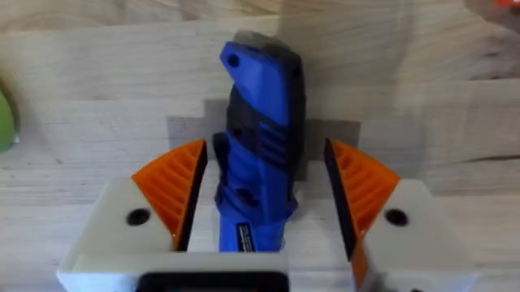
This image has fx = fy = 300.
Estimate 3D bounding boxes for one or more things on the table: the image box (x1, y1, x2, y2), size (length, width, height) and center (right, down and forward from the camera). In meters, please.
- blue cordless screwdriver: [213, 41, 306, 252], [0.135, 0.052, 0.043], [-0.001, 0.005, 0.191] m

